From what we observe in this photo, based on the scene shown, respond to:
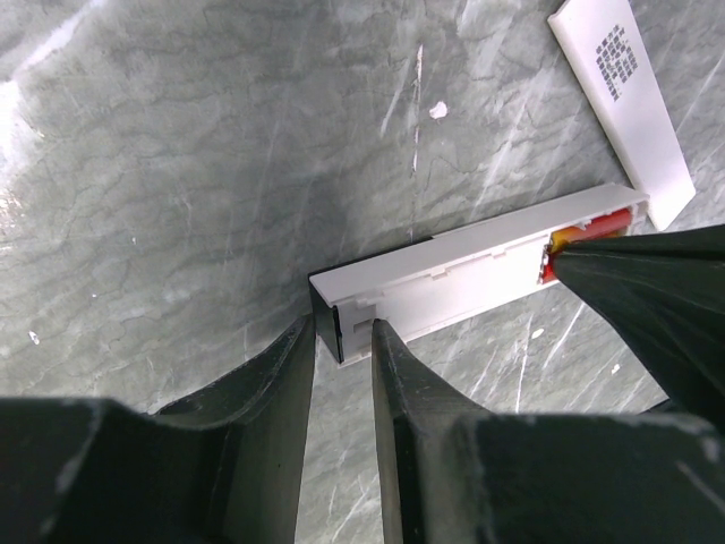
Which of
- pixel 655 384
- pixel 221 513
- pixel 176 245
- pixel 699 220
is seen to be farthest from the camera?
pixel 655 384

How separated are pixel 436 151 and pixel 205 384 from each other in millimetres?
117

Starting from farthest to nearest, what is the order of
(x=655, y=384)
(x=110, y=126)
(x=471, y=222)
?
1. (x=655, y=384)
2. (x=471, y=222)
3. (x=110, y=126)

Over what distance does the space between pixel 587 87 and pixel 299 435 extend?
16.5 centimetres

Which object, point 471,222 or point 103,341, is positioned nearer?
point 103,341

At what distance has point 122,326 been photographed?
136 mm

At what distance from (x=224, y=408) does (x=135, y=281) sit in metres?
0.075

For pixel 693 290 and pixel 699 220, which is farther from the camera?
pixel 699 220

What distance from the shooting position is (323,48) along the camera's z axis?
0.408 ft

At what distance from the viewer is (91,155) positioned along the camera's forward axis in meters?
0.111

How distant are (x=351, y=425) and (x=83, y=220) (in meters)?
0.140

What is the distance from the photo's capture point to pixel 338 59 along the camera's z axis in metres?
0.128

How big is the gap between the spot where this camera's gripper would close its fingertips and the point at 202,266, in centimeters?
4.9

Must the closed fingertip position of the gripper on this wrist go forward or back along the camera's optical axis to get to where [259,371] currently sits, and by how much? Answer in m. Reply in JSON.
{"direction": "back", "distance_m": 0.054}

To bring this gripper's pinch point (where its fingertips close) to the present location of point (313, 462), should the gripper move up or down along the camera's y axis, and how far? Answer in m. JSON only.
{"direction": "down", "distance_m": 0.070}

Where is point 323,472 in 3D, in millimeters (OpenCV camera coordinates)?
(-18, 95, 212)

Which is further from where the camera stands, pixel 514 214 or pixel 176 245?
pixel 514 214

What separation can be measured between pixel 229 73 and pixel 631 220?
16.9cm

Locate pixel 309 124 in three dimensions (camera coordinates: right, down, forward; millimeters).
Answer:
(-15, -45, 133)

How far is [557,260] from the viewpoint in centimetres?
17.3

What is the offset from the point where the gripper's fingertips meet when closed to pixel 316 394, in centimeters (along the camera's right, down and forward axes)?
(-1.3, 3.3, 3.7)

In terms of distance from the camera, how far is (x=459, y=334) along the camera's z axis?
20.9 cm

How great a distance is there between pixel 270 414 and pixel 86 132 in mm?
84

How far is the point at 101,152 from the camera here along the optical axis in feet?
0.368

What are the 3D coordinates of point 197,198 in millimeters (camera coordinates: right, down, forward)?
(-47, -22, 128)

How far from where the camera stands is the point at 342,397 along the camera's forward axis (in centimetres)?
19.4

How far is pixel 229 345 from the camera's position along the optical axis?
156mm
